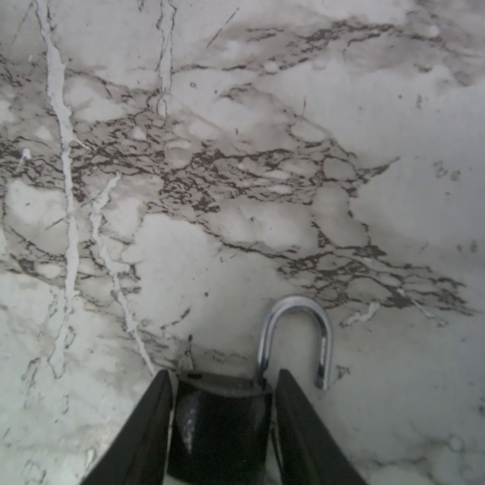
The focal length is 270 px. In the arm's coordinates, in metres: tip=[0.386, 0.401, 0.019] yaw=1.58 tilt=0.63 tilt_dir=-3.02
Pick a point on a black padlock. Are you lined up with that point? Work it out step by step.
Black padlock: pixel (221, 420)
Spot straight below the gripper: (222, 387)
Offset right in the image: about 0.001 m
Offset up in the image: about -0.007 m
Image right, in the arm's axes = (cos(yaw), sin(yaw)) = (cos(1.58), sin(1.58)) = (-0.009, 1.000)
Image up, in the arm's axes = (-sin(yaw), cos(yaw)) = (-1.000, -0.009)
Move = offset right * image right + offset up * image up = 0.001 * (-0.009, 1.000) + (-0.007) * (-1.000, -0.009) = (0.007, 0.001) m
New position = tip + move = (0.386, 0.401) + (0.007, 0.001) = (0.393, 0.402) m
Distance to move = sqrt(0.007^2 + 0.001^2) = 0.007 m
Lined up (within 0.02 m)? 0.007 < 0.02, so yes
